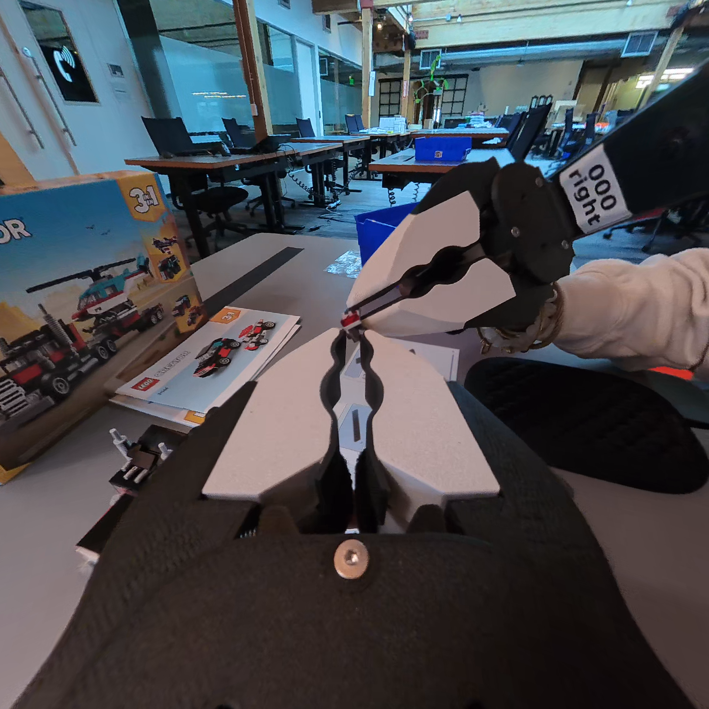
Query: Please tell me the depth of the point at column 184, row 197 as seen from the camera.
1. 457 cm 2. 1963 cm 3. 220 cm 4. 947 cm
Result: 3
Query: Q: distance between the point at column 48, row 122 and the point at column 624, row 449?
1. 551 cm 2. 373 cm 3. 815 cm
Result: 1
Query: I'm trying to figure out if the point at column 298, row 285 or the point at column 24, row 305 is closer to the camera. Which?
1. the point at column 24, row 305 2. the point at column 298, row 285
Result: 1
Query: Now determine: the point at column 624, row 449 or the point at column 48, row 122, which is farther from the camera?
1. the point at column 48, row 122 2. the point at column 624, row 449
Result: 1
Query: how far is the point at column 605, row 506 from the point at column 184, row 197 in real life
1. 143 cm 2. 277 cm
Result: 2
